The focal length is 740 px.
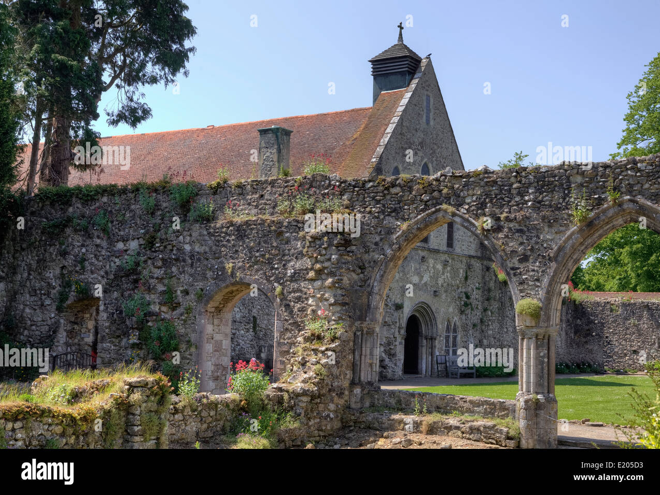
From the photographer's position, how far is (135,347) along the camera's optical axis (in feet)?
48.9

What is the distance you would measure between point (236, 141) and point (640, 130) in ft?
50.5

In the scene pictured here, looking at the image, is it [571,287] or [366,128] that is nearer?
[366,128]

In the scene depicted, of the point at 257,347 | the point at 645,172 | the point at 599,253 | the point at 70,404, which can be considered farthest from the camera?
the point at 599,253

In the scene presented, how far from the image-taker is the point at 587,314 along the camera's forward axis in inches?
1160

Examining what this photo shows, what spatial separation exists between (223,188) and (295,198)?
1.71 meters

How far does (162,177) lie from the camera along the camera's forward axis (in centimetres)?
2297

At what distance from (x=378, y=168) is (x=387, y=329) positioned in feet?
15.8

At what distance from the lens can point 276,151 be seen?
19661mm

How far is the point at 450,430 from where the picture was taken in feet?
38.4

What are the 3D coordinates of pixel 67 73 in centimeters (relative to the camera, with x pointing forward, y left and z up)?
(1904, 676, 448)

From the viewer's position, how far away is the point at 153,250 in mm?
15113

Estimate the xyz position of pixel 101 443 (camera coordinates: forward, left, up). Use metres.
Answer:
(7.87, 2.43, -2.09)

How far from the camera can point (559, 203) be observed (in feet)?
38.9

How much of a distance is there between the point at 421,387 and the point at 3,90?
39.2 ft

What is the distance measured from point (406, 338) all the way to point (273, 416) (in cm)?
1422

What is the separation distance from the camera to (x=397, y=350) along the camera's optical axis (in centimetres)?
2218

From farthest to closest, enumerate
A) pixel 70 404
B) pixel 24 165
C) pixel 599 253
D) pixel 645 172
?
pixel 599 253, pixel 24 165, pixel 645 172, pixel 70 404

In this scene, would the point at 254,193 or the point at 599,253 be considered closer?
the point at 254,193

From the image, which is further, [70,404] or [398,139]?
[398,139]

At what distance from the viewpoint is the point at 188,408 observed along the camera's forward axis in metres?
10.1

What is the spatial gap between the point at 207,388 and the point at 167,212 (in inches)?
144

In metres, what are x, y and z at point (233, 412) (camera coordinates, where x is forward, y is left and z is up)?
(11.00, 1.44, -2.45)
